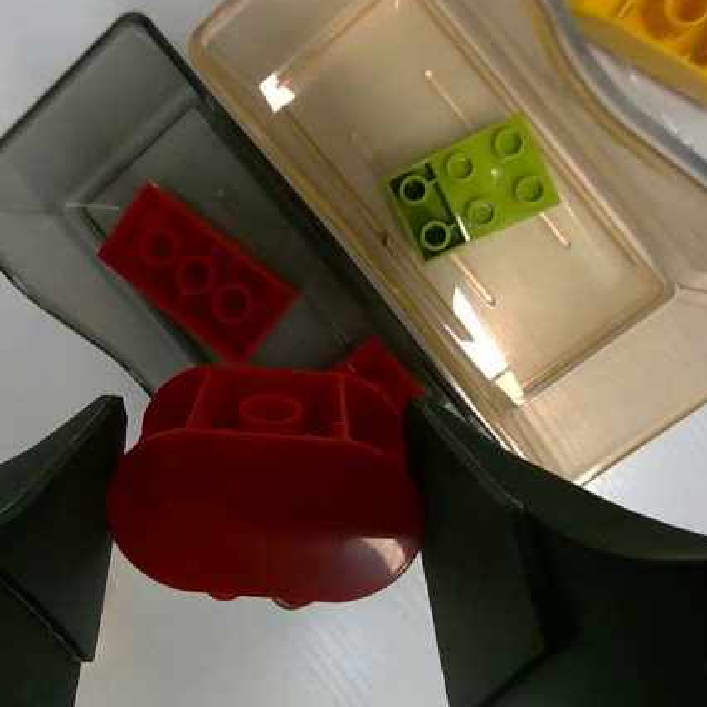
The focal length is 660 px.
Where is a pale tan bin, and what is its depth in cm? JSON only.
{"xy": [392, 34], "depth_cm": 22.6}
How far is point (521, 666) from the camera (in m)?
0.080
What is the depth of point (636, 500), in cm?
23.5
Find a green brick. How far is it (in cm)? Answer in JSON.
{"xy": [433, 229], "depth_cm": 21.5}
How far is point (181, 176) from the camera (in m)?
0.242
